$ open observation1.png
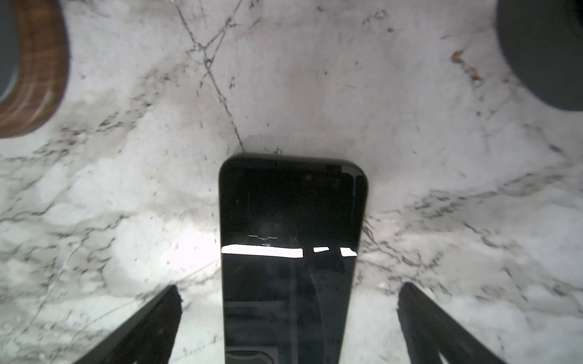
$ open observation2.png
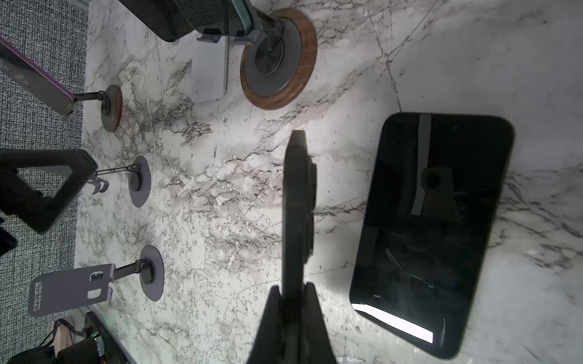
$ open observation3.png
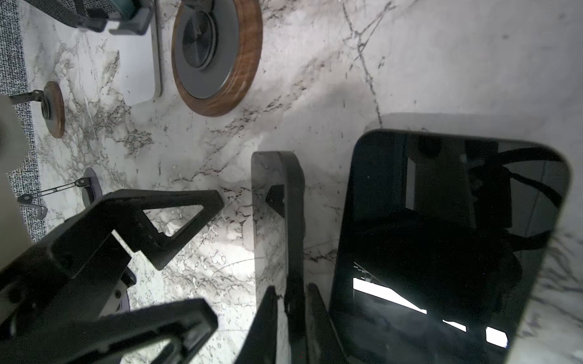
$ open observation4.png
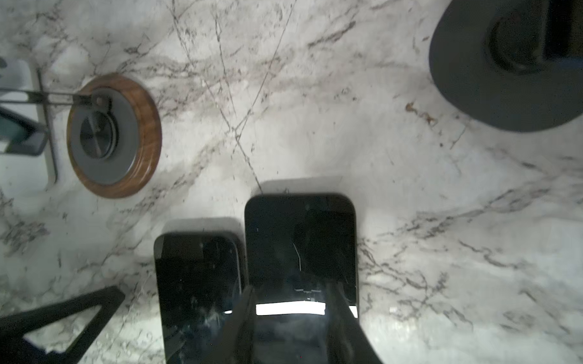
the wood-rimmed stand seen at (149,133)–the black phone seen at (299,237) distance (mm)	132
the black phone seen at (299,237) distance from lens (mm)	136
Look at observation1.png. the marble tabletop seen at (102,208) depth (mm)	117
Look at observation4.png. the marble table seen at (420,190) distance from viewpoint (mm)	128
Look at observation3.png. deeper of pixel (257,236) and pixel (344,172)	pixel (257,236)
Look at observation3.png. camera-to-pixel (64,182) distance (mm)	404
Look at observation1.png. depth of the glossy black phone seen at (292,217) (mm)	108
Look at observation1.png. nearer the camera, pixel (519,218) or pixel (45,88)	pixel (45,88)
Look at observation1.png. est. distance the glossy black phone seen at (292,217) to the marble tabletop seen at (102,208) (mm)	105
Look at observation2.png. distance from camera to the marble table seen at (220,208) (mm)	265
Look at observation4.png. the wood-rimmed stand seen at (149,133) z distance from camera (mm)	158
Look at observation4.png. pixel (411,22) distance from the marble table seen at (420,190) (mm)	91
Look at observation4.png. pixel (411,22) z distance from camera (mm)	123
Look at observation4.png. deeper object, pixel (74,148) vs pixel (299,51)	pixel (74,148)
